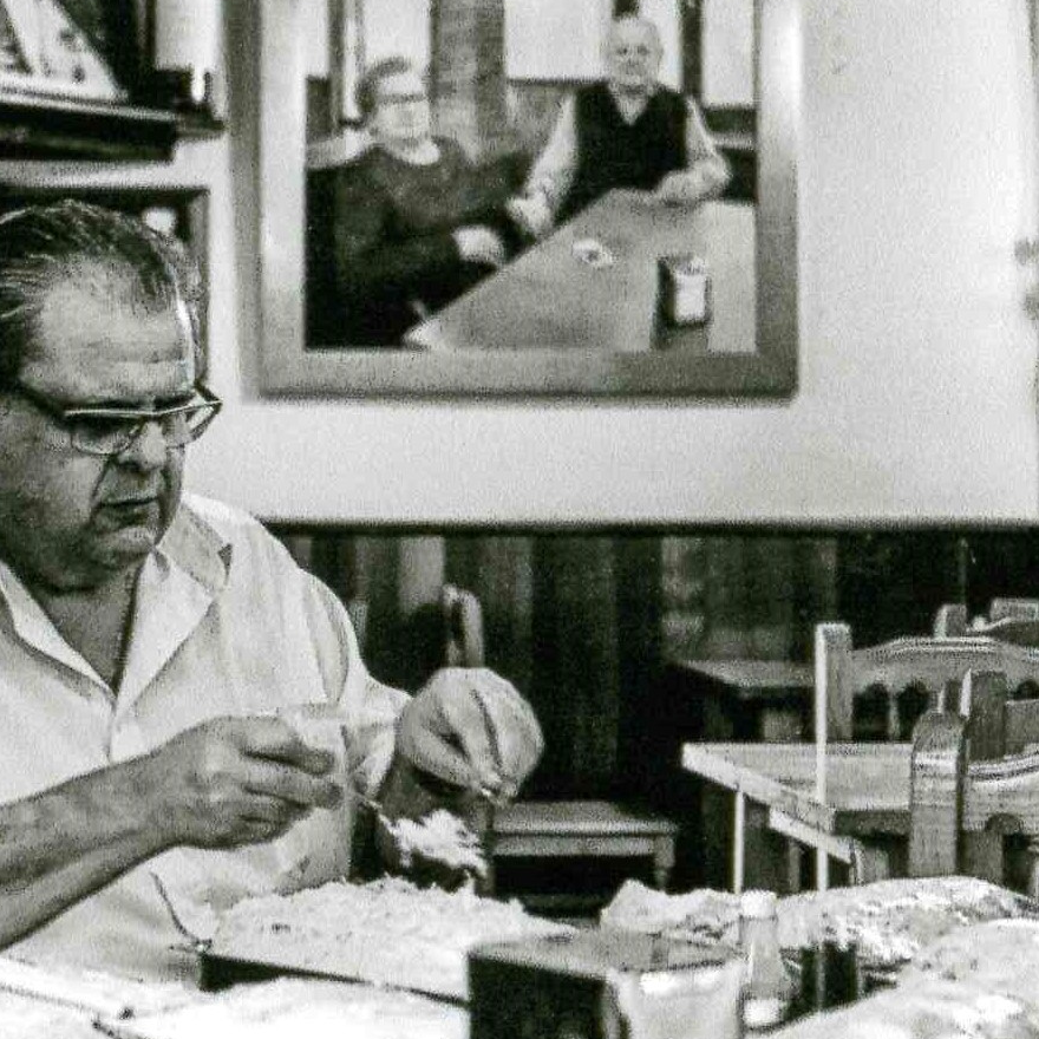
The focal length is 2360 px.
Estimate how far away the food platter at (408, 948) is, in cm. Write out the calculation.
Endpoints: (204, 957), (569, 927)
Physical span ≈ 26.5 cm
Apparent span = √((569 - 204)² + (957 - 927)²) = 366 px
Distance = focal length × physical span / apparent span = 2360 × 26.5 / 366 = 170.9 cm
